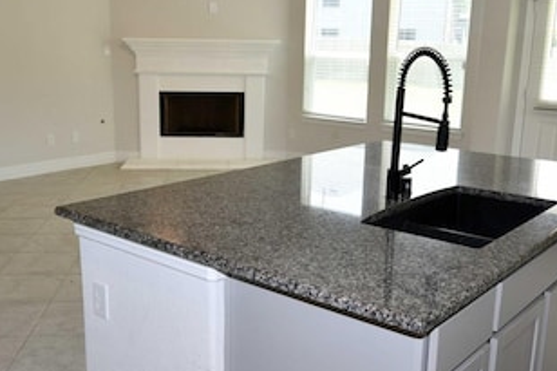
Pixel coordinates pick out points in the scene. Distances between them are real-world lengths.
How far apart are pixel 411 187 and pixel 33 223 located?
3592 mm

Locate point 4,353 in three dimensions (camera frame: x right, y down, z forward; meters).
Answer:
(-1.30, 0.80, 2.91)

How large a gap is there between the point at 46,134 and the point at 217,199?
5.27 metres

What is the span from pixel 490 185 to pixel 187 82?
17.2ft

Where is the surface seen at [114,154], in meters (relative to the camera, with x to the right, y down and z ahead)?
(-1.99, -0.37, 7.50)

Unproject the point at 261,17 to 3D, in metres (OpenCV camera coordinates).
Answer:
(-0.21, -1.99, 7.38)

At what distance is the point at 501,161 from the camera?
3016 mm

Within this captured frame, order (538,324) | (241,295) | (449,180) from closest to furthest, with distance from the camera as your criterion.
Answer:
(241,295) → (538,324) → (449,180)

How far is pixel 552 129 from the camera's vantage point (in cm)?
576

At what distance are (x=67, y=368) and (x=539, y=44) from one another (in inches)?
193

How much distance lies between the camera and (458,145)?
6343mm

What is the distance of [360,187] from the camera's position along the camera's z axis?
2365mm

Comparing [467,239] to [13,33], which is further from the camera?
[13,33]

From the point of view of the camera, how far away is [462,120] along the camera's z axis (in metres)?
6.23

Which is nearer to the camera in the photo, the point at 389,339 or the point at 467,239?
the point at 389,339

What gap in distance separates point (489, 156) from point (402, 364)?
6.61 ft

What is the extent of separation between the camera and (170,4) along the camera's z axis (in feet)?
23.7

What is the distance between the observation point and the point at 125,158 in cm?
751

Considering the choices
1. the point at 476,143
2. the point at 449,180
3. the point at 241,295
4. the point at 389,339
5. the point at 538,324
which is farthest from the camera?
the point at 476,143

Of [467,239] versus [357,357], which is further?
[467,239]

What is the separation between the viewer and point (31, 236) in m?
4.66

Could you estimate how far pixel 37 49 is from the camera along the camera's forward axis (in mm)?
6547

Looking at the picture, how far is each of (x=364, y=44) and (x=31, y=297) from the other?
4694 millimetres
